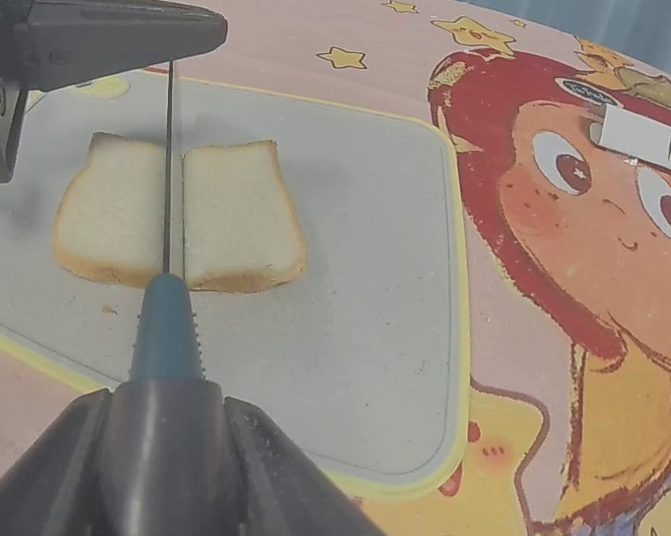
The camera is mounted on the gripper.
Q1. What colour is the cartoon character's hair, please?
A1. The cartoon character's hair is red.

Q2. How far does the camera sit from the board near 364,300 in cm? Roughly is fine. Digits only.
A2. 17

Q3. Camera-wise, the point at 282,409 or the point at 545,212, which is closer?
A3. point at 282,409

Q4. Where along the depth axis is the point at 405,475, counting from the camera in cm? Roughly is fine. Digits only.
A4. 13

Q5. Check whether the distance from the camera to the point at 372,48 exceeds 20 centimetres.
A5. yes

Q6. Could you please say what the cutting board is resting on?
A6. The cutting board is on a surface covered with a cartoon print.

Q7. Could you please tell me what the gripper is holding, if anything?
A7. The gripper is holding a knife by its handle.

